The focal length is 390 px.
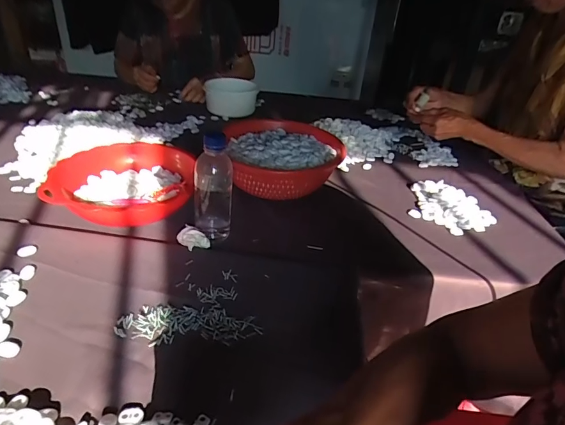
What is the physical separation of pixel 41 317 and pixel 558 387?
1.650ft

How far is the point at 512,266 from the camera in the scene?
25.71 inches

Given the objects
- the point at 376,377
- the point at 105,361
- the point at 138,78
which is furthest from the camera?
the point at 138,78

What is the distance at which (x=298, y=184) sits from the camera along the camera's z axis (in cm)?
70.8

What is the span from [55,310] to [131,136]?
518 millimetres

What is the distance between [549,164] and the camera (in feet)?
2.68

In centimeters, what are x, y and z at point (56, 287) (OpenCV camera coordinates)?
(-29.2, 9.7, 51.0)

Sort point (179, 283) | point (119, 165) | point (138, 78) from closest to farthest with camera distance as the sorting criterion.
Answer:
1. point (179, 283)
2. point (119, 165)
3. point (138, 78)

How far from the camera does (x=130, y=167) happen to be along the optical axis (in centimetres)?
74.4

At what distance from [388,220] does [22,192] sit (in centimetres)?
67.8

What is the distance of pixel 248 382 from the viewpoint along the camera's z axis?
41.8 centimetres

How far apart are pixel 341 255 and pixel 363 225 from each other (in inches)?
4.28

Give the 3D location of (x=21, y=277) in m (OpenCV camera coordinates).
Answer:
(-0.340, 0.084, 0.513)

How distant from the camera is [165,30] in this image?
1.28 meters

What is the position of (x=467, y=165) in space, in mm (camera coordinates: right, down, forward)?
(470, -119, 1002)

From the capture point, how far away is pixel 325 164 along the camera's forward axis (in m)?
0.73

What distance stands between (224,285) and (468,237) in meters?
0.46

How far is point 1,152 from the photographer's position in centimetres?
84.6

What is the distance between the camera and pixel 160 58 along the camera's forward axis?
4.529 feet

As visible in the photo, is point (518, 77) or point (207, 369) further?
point (518, 77)

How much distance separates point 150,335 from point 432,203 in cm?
58.8

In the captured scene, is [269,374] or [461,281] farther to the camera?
[461,281]
